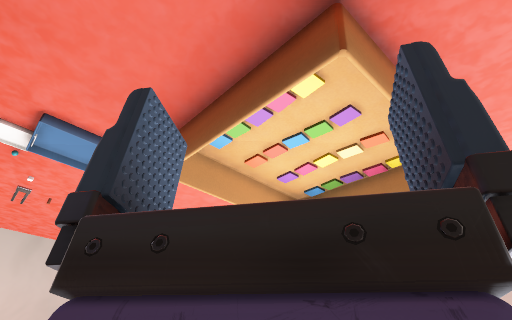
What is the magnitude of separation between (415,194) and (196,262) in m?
0.05

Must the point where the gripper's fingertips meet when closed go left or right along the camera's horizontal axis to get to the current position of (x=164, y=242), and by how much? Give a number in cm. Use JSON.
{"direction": "left", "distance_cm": 2.9}

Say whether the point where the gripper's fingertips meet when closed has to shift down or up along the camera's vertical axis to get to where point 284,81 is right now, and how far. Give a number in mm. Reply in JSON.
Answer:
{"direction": "up", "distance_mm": 105}

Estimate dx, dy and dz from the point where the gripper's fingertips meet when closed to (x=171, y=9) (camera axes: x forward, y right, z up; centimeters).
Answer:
(38.2, -15.1, 23.1)

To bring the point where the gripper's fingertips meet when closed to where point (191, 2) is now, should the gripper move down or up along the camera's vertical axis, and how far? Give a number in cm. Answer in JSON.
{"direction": "up", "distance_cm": 23.6}

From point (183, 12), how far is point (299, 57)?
0.700 ft

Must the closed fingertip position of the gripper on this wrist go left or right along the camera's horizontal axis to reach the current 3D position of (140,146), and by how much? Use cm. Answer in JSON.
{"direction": "left", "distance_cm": 5.0}

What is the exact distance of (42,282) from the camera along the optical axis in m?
2.37

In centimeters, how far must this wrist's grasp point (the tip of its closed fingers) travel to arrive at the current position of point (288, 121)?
61.0

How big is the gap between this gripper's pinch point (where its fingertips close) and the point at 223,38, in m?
0.47

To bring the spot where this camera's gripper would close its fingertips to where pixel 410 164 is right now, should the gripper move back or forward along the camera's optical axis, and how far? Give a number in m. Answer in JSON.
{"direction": "back", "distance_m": 0.024}

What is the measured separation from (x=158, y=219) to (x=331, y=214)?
0.04 m

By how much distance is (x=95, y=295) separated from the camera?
6.9 cm

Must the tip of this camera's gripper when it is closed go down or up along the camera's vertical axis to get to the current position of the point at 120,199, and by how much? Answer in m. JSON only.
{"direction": "down", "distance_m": 0.037}

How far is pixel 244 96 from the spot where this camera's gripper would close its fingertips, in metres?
0.47

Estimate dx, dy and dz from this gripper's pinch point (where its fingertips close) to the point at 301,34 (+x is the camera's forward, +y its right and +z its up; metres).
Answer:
(0.385, 0.070, 0.190)

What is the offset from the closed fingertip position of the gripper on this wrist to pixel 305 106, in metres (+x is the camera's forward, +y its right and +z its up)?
(0.553, 0.104, 0.097)

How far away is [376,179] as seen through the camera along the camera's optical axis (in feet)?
2.96

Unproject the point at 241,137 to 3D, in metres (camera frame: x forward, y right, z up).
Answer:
(0.801, -0.038, 0.060)

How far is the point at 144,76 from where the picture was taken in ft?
2.12
